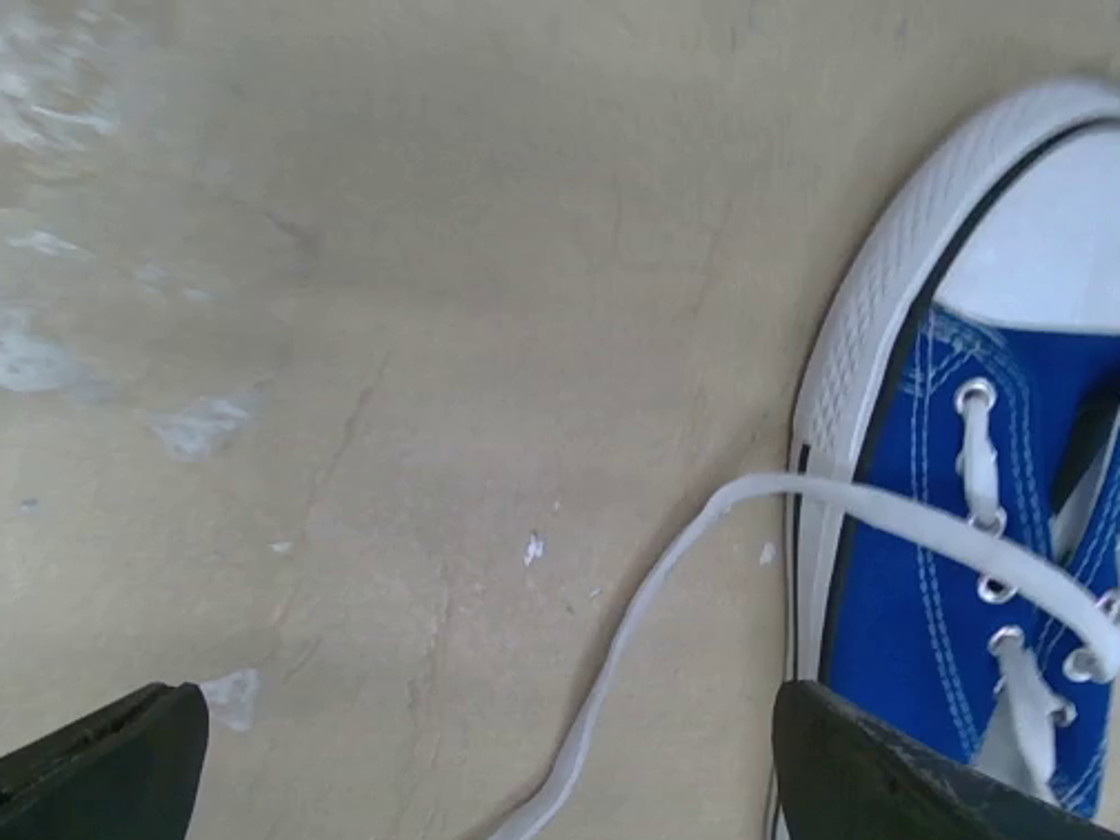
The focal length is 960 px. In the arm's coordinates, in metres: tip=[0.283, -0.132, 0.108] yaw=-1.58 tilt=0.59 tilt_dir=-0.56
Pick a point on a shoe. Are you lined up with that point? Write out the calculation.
Shoe: pixel (987, 345)
Where the gripper would land: (373, 524)
Offset right in the image ≈ 0.139 m
Offset up in the image ≈ 0.044 m
Image right, in the arm's axes = (cos(yaw), sin(yaw)) = (cos(-1.58), sin(-1.58)) = (-0.009, -1.000)
Image up, in the arm's axes = (-sin(yaw), cos(yaw)) = (1.000, -0.009)
Move = offset right · image right + offset up · image up = 0.139 · (-0.009, -1.000) + 0.044 · (1.000, -0.009) = (0.043, -0.139) m
New position = tip + move = (0.283, -0.132) + (0.043, -0.139) = (0.326, -0.271) m
Distance to move = √(0.043² + (-0.139)²) = 0.145 m
Lined up (within 0.02 m)? 0.145 ≥ 0.02, so no
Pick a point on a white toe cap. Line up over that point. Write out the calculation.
White toe cap: pixel (1065, 256)
Where the gripper would land: (373, 524)
Offset right in the image ≈ 0.154 m
Offset up in the image ≈ 0.064 m
Image right, in the arm's axes = (cos(yaw), sin(yaw)) = (cos(-1.58), sin(-1.58)) = (-0.009, -1.000)
Image up, in the arm's axes = (-sin(yaw), cos(yaw)) = (1.000, -0.009)
Move = offset right · image right + offset up · image up = 0.154 · (-0.009, -1.000) + 0.064 · (1.000, -0.009) = (0.063, -0.155) m
New position = tip + move = (0.283, -0.132) + (0.063, -0.155) = (0.346, -0.287) m
Distance to move = √(0.063² + (-0.155)²) = 0.167 m
Lined up to begin with (within 0.02 m)? 0.167 ≥ 0.02, so no
